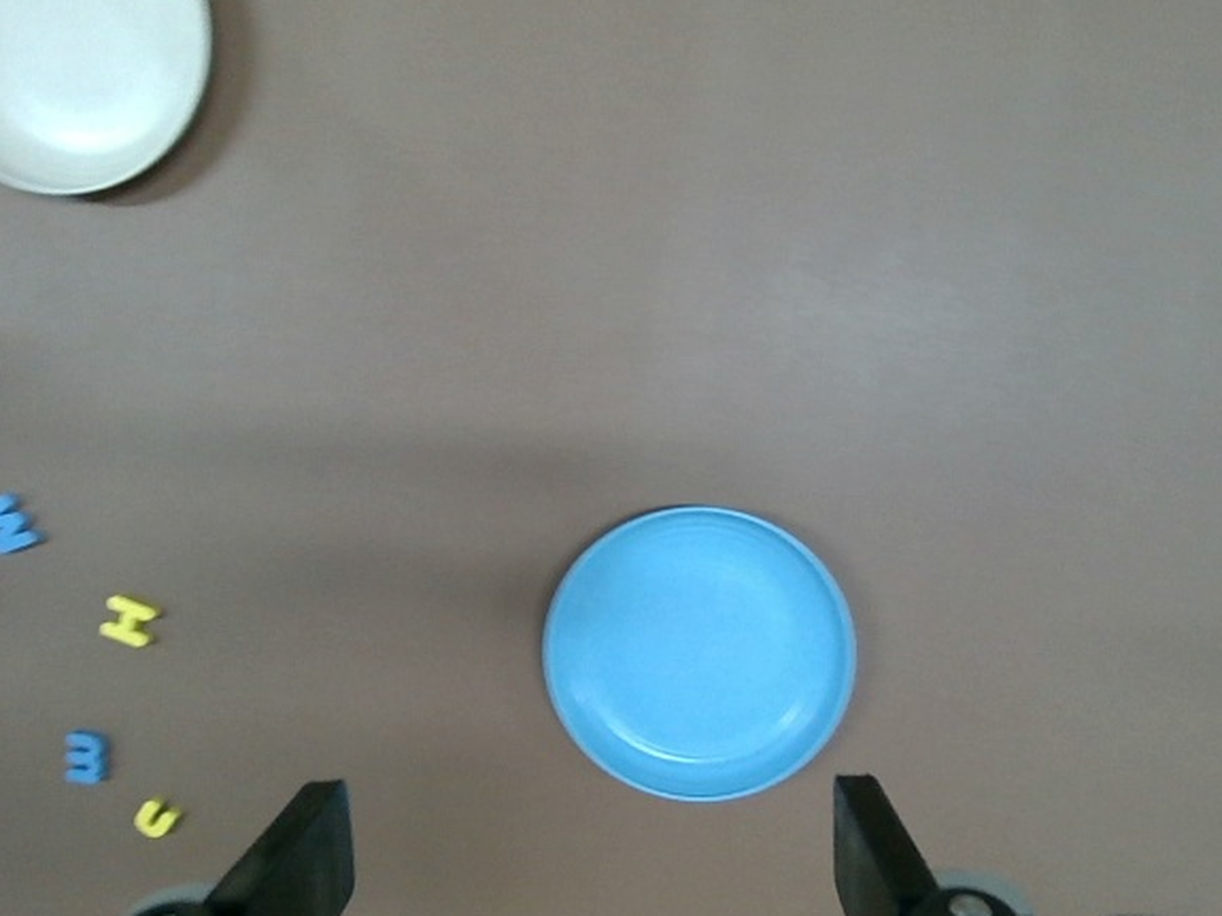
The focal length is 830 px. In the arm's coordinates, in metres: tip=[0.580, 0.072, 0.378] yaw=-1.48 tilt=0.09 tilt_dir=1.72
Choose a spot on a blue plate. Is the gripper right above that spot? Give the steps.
Blue plate: pixel (698, 630)
Where the gripper would land: (677, 513)
Error right in the image ≈ 0.012 m
Error up in the image ≈ -0.079 m
Image right, in the arm's axes = (cos(yaw), sin(yaw)) = (cos(-1.48), sin(-1.48)) = (0.091, -0.996)
Image up, in the arm's axes = (-sin(yaw), cos(yaw)) = (0.996, 0.091)
Move = error right * image right + error up * image up = 0.012 * (0.091, -0.996) + (-0.079) * (0.996, 0.091) = (-0.078, -0.019) m
Goal = tip + move = (0.580, 0.072) + (-0.078, -0.019) = (0.502, 0.053) m
Distance to move = sqrt((-0.078)^2 + (-0.019)^2) = 0.080 m
Lined up (within 0.02 m)? 0.080 >= 0.02, so no
